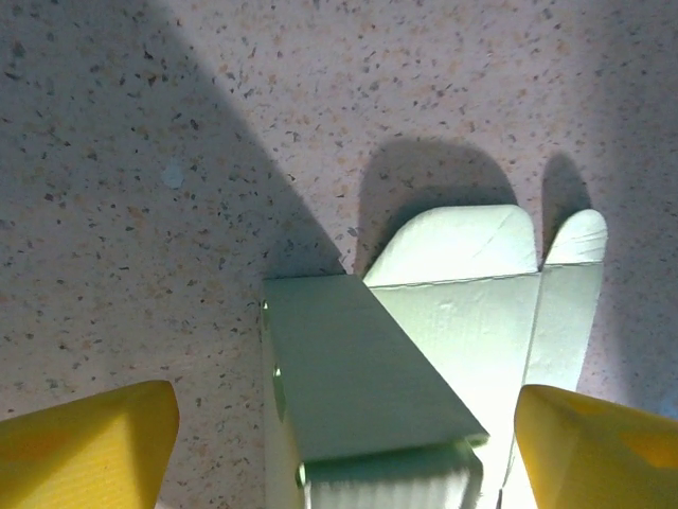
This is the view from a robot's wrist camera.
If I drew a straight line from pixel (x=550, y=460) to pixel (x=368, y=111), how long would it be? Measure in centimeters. 13.0 cm
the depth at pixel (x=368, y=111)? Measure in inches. 6.4 in
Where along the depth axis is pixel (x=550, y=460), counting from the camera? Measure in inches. 3.1 in
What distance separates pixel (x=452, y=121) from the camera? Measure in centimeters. 17.4 cm
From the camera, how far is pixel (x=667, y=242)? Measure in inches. 9.2 in
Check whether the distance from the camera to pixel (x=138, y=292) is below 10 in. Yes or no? yes
